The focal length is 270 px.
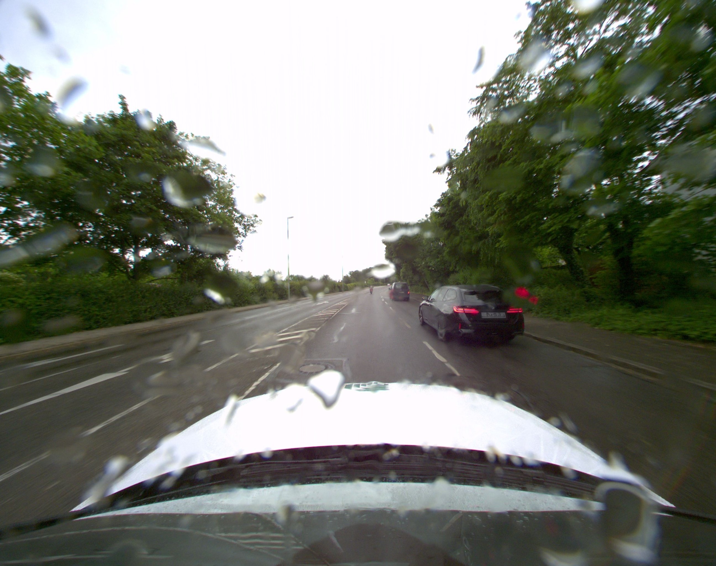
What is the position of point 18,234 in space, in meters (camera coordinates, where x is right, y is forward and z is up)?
(-13.79, 10.74, 1.87)

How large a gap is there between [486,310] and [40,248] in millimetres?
18240

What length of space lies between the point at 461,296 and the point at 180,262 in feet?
61.6

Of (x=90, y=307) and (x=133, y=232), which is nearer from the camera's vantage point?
(x=90, y=307)

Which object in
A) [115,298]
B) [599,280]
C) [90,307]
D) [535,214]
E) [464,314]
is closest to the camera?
[464,314]

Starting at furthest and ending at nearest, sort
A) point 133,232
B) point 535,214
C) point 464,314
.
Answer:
point 133,232 > point 535,214 > point 464,314

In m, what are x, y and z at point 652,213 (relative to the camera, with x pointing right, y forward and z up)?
(6.78, 6.28, 1.57)

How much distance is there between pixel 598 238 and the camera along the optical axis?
7.68m

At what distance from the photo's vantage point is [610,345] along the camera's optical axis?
607cm

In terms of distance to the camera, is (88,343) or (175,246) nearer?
(88,343)

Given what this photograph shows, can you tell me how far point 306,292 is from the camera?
42434mm

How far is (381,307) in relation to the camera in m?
18.6

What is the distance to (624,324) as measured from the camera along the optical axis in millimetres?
7201

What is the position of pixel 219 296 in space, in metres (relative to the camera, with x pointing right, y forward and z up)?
(-10.98, 20.46, -1.17)

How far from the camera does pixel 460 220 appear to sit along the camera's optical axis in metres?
17.0

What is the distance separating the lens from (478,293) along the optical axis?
5.79m

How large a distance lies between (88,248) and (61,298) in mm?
4927

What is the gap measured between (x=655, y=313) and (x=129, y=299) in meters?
19.8

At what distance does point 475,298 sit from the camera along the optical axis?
6.00 metres

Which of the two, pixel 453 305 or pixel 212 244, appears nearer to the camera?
pixel 453 305

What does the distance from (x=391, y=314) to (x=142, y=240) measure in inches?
566

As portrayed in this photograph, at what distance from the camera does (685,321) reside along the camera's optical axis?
584cm

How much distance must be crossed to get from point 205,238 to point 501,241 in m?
16.9
